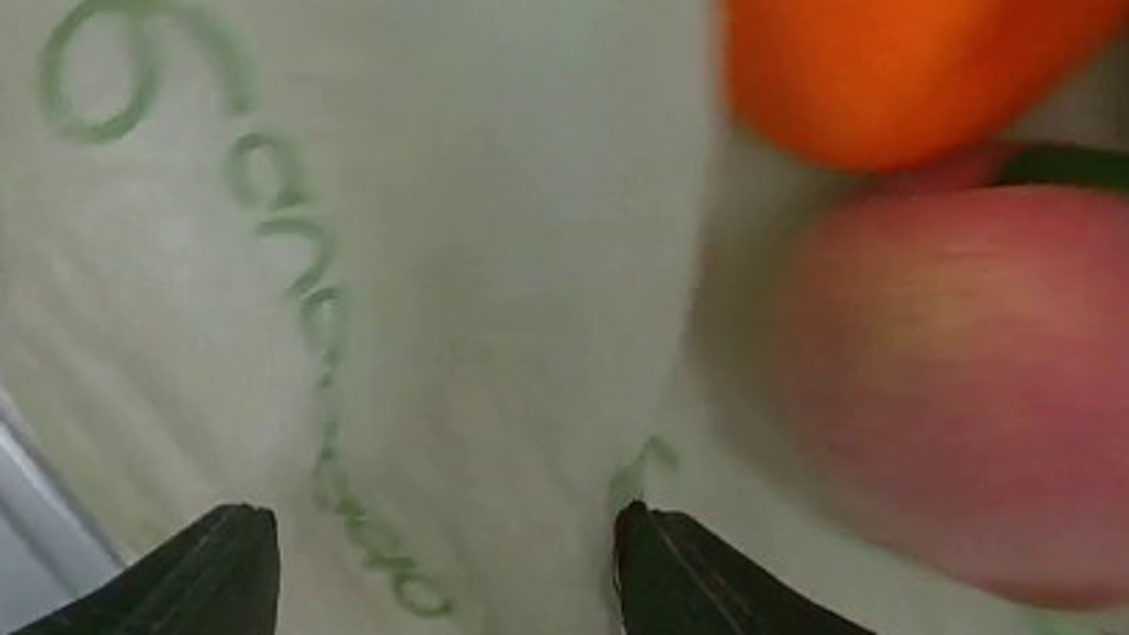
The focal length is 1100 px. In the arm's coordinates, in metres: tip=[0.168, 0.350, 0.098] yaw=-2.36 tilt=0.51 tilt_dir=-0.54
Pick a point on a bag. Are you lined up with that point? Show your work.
Bag: pixel (273, 87)
Where the gripper would land: (479, 352)
Gap right in the picture ≈ -0.045 m
Gap up in the picture ≈ 0.046 m
Picture right, in the arm's axes = (cos(yaw), sin(yaw)) = (cos(-2.36), sin(-2.36)) = (-0.710, -0.704)
Picture up, in the arm's axes = (-sin(yaw), cos(yaw)) = (0.704, -0.710)
Move = gap right · picture right + gap up · picture up = -0.045 · (-0.710, -0.704) + 0.046 · (0.704, -0.710) = (0.064, -0.001) m
New position = tip + move = (0.168, 0.350) + (0.064, -0.001) = (0.232, 0.349) m
Distance to move = √(0.064² + (-0.001)²) = 0.064 m
Lined up (within 0.02 m)? 0.064 ≥ 0.02, so no
